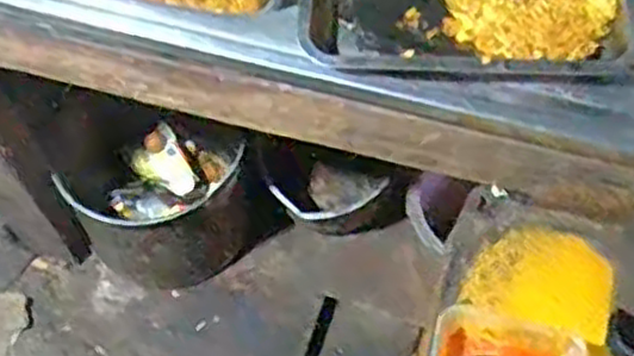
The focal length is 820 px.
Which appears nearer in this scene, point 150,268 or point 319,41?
point 319,41

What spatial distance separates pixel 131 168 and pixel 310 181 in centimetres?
33.1

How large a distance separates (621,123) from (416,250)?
2.498 ft

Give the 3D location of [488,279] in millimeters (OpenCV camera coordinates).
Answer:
(161, 96, 798)

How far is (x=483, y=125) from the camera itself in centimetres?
77.8

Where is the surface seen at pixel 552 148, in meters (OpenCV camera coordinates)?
(0.215, -0.028, 0.774)

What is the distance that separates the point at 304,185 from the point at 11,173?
52.7 centimetres

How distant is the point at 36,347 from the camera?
1.407 m

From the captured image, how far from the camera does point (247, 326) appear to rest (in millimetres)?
1473

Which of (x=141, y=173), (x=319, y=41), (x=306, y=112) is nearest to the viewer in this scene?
(x=319, y=41)

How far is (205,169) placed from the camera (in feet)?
5.069

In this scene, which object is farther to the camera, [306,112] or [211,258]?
[211,258]

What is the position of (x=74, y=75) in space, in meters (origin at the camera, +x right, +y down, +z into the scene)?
(-0.281, -0.119, 0.931)

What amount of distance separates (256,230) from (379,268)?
0.238m

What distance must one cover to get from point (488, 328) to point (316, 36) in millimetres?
303

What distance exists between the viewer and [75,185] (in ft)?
4.790

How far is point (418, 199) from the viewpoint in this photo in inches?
51.71

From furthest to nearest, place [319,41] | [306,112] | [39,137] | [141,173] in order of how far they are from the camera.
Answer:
1. [141,173]
2. [39,137]
3. [306,112]
4. [319,41]

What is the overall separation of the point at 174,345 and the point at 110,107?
437mm

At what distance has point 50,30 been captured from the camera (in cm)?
82.5

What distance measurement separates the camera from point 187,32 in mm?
782

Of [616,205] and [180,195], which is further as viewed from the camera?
[180,195]

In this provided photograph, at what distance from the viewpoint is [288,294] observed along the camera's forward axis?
1.494 metres
